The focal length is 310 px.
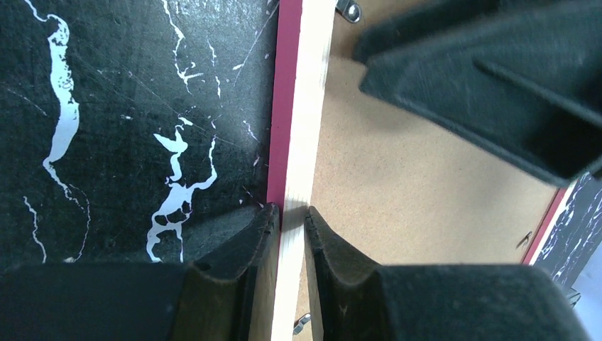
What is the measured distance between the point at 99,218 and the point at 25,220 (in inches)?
0.91

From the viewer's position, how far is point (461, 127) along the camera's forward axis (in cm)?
10.5

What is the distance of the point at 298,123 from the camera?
0.133m

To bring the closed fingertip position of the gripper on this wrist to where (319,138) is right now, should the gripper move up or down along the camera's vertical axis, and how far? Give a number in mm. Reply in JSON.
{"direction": "up", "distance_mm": 34}

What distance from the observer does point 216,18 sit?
115 millimetres

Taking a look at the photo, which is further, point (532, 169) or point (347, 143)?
point (347, 143)

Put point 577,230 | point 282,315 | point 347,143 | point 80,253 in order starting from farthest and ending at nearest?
point 577,230
point 282,315
point 347,143
point 80,253

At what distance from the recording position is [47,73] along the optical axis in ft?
0.323

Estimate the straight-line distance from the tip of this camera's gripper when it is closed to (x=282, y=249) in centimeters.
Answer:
2.3

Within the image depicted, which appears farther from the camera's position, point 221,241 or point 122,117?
point 221,241

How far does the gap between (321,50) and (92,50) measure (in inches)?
3.30

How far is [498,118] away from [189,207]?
129 millimetres

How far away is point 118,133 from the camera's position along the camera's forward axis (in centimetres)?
11.5

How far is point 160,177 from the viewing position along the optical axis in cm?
12.9

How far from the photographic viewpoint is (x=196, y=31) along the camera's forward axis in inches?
4.47

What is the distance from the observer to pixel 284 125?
13.5 cm

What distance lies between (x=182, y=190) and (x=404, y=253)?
6.53 inches

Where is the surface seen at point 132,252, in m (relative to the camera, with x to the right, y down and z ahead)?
(-0.073, 0.035, 0.137)

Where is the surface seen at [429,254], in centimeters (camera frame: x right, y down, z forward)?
(10.8, 6.5, 24.6)

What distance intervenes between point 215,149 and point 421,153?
0.125m

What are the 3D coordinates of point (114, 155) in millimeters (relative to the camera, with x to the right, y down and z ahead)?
(-70, -7, 117)

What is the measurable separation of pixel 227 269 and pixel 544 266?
548 mm

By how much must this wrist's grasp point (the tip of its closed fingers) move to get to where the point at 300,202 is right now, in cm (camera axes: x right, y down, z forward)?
(0.5, -0.4, 0.2)

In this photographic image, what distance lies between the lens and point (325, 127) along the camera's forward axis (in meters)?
0.146

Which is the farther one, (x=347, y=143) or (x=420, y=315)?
(x=347, y=143)

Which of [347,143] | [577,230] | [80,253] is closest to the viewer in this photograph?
[80,253]

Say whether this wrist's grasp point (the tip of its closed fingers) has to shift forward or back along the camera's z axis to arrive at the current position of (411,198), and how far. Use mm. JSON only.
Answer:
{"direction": "forward", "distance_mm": 53}
